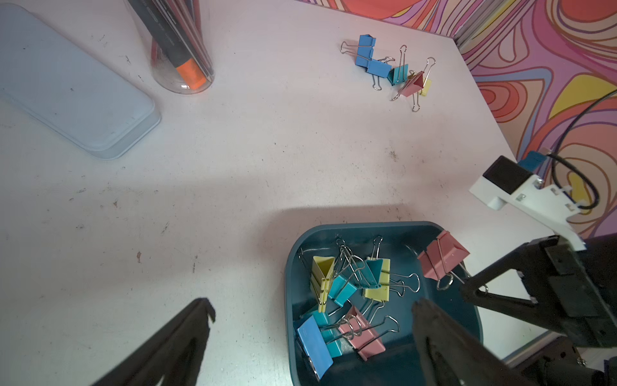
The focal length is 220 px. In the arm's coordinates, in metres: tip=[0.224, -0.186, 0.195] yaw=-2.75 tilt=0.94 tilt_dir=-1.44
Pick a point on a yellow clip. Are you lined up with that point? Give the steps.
Yellow clip: at (322, 270)
Spot straight below the gripper: (258, 300)
Gap right in the picture ≈ 0.063 m
Gap up in the picture ≈ 0.029 m
Picture right, in the arm's axes = (cos(yaw), sin(yaw)) = (cos(-2.75), sin(-2.75)) = (-0.924, -0.382)
Picture up, in the arm's axes = (-sin(yaw), cos(yaw)) = (0.382, -0.924)
Move = gap right × picture right + gap up × picture up = 0.063 × (-0.924, -0.382) + 0.029 × (0.382, -0.924) = (-0.047, -0.051) m
Target = tip + move = (0.224, -0.186) + (-0.047, -0.051) = (0.177, -0.237) m
Length of the move = √((-0.047)² + (-0.051)²) = 0.069 m
Lined up (within 0.02 m)? 0.069 ≥ 0.02, so no
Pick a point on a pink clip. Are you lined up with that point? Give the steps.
Pink clip: at (446, 252)
Spot straight below the gripper: (258, 300)
Gap right in the picture ≈ 0.210 m
Gap up in the picture ≈ 0.048 m
Picture right, in the arm's axes = (cos(yaw), sin(yaw)) = (cos(-2.75), sin(-2.75)) = (-0.924, -0.382)
Picture up, in the arm's axes = (-sin(yaw), cos(yaw)) = (0.382, -0.924)
Move = gap right × picture right + gap up × picture up = 0.210 × (-0.924, -0.382) + 0.048 × (0.382, -0.924) = (-0.176, -0.125) m
Target = tip + move = (0.224, -0.186) + (-0.176, -0.125) = (0.048, -0.311) m
Length of the move = √((-0.176)² + (-0.125)²) = 0.216 m
Lined up (within 0.02 m)? 0.216 ≥ 0.02, so no
